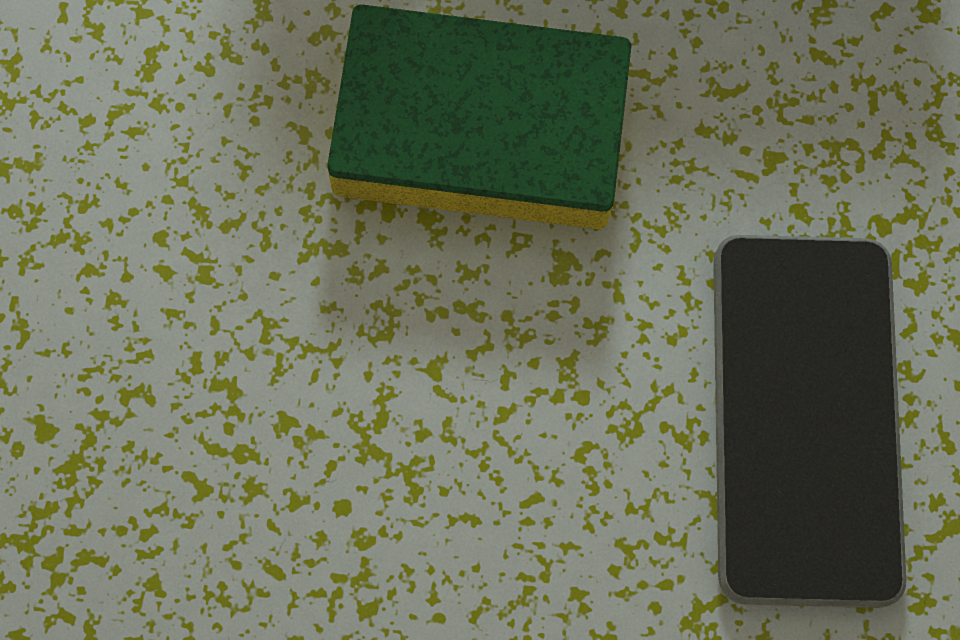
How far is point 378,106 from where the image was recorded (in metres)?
0.66

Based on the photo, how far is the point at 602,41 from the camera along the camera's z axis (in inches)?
26.21

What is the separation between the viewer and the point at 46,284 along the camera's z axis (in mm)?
664

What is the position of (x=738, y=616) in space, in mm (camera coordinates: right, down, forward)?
(99, 113, 633)

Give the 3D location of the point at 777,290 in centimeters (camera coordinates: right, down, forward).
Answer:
(11.8, -1.2, 66.0)

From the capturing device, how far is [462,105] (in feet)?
2.16

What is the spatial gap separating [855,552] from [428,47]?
0.847 feet

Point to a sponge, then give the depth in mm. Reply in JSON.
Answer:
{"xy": [480, 116], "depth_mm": 656}

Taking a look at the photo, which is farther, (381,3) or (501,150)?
(381,3)

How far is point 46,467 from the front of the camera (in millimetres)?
644

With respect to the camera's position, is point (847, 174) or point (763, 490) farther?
point (847, 174)

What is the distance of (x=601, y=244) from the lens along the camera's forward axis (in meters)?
0.67

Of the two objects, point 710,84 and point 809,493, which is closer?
point 809,493

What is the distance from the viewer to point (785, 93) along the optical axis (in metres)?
0.69

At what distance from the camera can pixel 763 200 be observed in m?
0.68

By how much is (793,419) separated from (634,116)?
0.14 m

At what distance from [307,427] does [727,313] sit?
6.75 inches

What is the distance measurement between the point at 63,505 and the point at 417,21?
23.6cm
